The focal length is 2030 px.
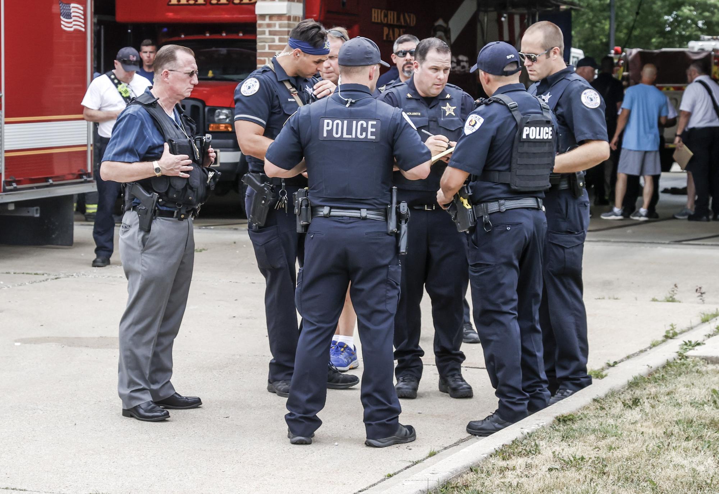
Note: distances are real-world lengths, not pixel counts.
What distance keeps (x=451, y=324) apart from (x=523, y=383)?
3.48ft

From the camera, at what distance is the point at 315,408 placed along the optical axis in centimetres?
943

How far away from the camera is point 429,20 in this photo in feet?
97.9

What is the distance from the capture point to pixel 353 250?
917 cm

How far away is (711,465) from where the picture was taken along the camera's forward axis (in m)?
8.52

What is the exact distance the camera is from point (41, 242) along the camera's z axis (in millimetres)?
21953

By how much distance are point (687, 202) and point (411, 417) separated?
744 inches

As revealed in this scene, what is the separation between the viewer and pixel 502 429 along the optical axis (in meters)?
9.63

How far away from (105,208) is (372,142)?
10478 mm

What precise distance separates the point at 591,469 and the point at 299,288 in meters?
1.83

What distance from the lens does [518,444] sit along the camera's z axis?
905 cm

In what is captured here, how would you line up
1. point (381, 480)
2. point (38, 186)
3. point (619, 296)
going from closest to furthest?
point (381, 480)
point (619, 296)
point (38, 186)

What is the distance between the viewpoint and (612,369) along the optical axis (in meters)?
11.9

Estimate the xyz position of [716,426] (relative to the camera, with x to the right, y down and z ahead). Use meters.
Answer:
(1.71, 0.86, 9.68)

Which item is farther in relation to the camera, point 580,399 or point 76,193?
point 76,193

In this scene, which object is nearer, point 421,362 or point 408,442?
point 408,442

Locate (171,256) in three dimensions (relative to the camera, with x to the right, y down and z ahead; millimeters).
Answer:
(-942, 49, 10148)

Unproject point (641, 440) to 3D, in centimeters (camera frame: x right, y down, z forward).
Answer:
(128, 88, 922)

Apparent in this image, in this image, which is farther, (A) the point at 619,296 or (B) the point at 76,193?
(B) the point at 76,193

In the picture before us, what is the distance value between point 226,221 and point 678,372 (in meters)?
15.3

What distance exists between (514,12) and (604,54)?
45641mm

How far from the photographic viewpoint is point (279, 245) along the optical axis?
36.2ft

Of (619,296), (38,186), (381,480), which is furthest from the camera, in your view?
(38,186)
